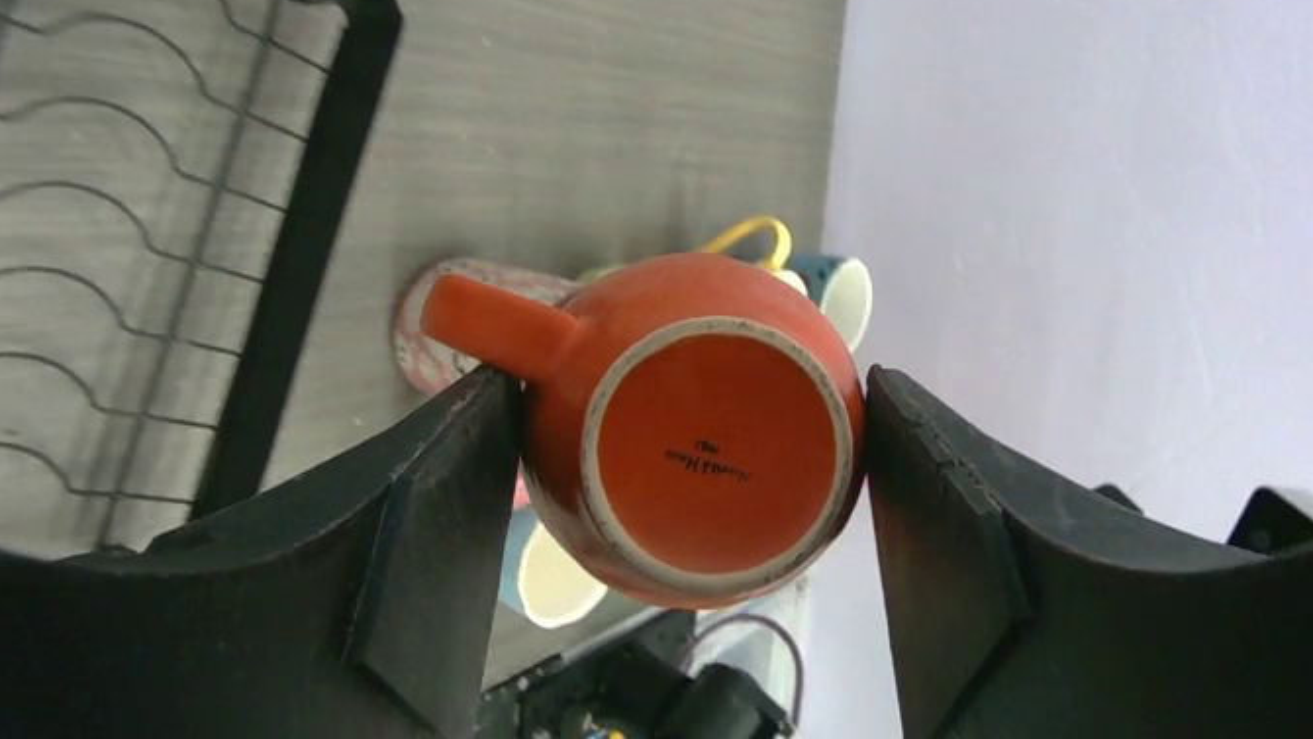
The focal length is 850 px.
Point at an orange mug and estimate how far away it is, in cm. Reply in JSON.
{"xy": [692, 440], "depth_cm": 12.1}
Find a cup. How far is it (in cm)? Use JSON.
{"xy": [837, 279], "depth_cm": 68.3}
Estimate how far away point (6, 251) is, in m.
0.32
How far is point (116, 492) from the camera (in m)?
0.37
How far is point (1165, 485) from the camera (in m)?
0.71
